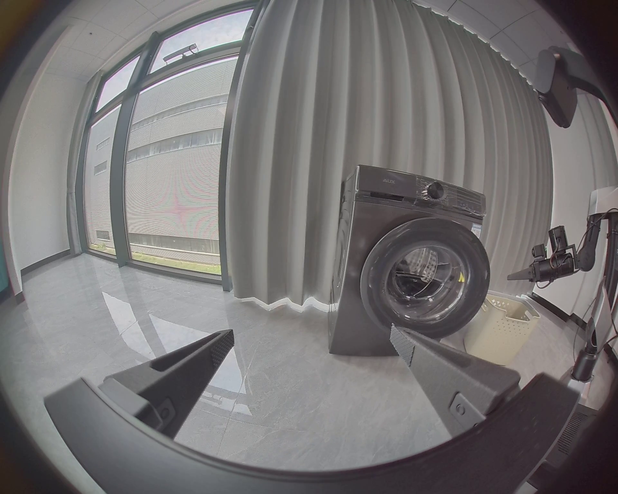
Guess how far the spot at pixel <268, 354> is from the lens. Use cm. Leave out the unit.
70.6
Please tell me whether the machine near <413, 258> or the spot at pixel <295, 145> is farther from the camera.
spot at pixel <295, 145>
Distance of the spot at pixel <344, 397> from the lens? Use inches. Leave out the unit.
20.1
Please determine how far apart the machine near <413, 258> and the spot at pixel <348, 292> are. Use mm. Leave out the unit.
289
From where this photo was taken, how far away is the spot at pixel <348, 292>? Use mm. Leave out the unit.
622
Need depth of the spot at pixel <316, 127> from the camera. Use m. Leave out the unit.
0.801
